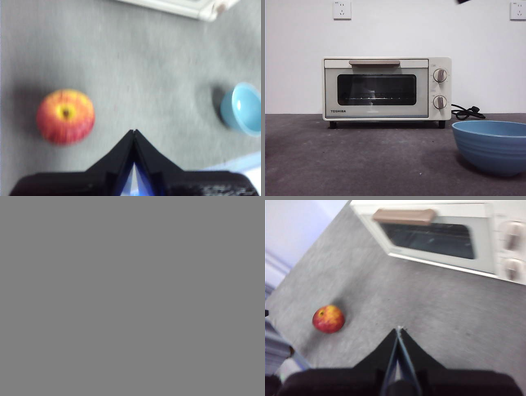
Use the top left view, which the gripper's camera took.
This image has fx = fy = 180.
- would 5 centimetres of forward travel leave the gripper short of the red apple at (65, 116)
(Y/N)
= Y.
- Side offset from my fingertips to the red apple at (65, 116)? Use cm.
= left: 8.5
